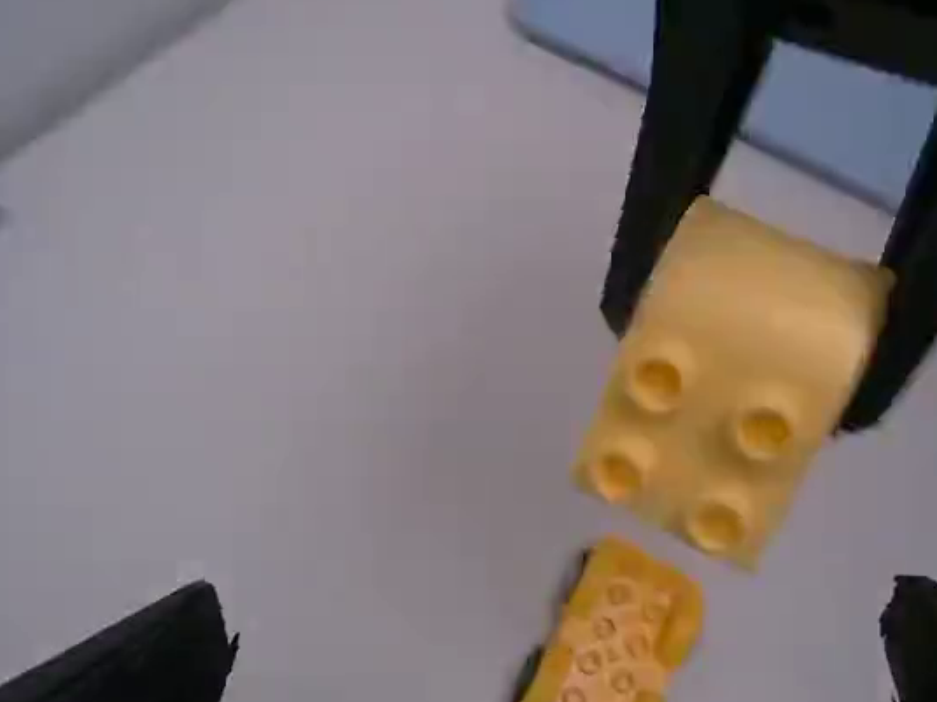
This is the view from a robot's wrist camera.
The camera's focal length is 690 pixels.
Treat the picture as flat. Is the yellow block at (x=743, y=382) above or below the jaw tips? Above.
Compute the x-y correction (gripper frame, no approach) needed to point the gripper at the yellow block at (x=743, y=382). Right 25 mm; up 30 mm.
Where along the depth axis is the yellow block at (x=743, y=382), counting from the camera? 94 mm.
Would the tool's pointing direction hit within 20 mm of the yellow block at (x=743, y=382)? Nope.
